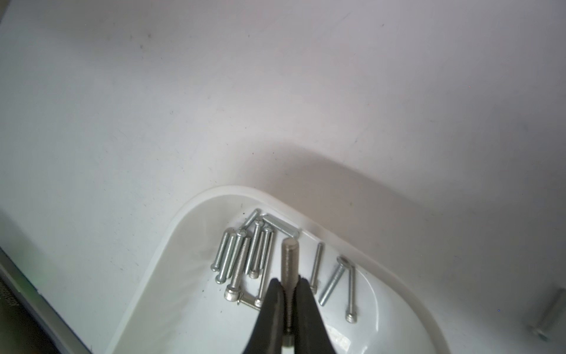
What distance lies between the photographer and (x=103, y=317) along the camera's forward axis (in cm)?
19.6

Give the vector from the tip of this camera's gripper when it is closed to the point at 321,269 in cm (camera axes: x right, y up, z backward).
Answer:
(3.0, -1.6, -5.9)

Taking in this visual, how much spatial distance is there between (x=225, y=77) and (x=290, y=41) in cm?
6.9

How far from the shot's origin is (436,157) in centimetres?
14.8

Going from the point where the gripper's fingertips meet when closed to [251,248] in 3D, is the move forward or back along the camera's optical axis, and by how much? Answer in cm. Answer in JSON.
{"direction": "forward", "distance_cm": 7.1}

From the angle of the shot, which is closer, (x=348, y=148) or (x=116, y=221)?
(x=348, y=148)

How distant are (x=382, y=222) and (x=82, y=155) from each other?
1.039 ft

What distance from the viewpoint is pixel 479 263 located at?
0.135 meters

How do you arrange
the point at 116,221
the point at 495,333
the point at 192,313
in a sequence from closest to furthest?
the point at 495,333 < the point at 192,313 < the point at 116,221

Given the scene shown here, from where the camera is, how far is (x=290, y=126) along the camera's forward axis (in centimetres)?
17.4

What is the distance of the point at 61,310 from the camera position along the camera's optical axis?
209mm

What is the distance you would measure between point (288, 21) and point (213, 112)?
107mm

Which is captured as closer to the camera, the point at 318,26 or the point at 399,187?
the point at 399,187

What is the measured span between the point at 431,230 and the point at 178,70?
10.45 inches

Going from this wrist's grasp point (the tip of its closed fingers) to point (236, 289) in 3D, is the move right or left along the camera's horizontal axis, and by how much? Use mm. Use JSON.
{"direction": "left", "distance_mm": 39}

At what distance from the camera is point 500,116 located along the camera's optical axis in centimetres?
14.2

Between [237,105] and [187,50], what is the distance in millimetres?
85

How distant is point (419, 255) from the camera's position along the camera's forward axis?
5.61 inches

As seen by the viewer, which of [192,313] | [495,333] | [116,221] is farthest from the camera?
[116,221]

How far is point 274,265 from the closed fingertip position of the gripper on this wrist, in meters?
0.069

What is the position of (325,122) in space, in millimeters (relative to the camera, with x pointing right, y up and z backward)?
(36, 43, -168)

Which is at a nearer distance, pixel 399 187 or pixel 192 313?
pixel 399 187

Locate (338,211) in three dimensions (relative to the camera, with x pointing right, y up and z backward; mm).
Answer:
(45, -26, -157)

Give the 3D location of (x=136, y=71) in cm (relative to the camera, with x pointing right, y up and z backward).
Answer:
(-16.3, 10.8, -22.0)

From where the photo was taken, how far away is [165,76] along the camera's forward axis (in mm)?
210

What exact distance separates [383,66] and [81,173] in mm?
326

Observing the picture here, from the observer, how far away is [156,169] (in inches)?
7.86
